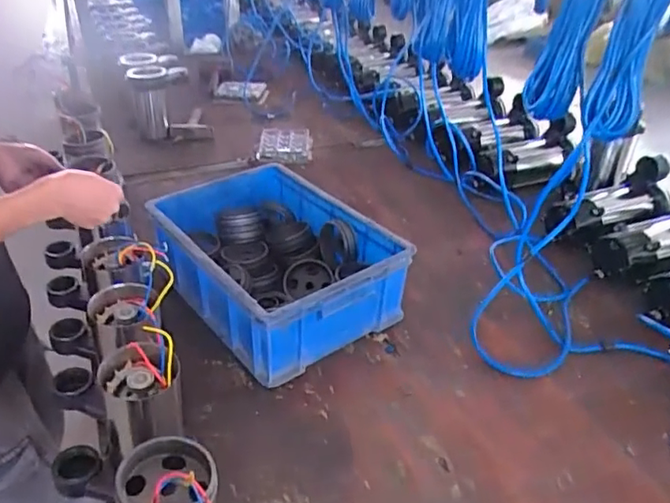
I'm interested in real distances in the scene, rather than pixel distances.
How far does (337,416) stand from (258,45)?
5.870 ft

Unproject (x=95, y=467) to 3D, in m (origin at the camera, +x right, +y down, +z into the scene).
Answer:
(-0.295, 0.267, 0.672)

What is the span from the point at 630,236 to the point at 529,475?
0.58 metres

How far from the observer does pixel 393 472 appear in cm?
74.6

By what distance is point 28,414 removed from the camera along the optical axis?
2.864 feet

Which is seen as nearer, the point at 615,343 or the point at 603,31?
the point at 603,31

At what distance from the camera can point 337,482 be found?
0.73 metres

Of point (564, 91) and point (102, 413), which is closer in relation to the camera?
point (102, 413)

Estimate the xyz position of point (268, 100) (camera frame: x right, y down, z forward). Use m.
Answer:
(-0.237, -0.528, 1.995)

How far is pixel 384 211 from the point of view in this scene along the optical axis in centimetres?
143.1

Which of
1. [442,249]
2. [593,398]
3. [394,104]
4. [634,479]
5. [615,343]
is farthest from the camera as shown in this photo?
[394,104]

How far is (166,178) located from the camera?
4.558 ft

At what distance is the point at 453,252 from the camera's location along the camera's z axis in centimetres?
107.6

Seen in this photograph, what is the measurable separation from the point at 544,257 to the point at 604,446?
1.398 ft

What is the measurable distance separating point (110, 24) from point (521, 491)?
80.15 inches

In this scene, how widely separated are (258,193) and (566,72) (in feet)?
1.83

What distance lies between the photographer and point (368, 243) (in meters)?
0.99

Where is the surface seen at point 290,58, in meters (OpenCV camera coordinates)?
(-0.167, -0.707, 2.094)

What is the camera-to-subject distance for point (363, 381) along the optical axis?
0.89 metres

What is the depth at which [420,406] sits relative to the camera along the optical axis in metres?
0.85

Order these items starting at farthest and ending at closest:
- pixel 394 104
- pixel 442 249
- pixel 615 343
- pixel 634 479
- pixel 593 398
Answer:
1. pixel 394 104
2. pixel 442 249
3. pixel 615 343
4. pixel 593 398
5. pixel 634 479

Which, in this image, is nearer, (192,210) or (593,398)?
(593,398)

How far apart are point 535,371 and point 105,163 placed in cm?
81.4
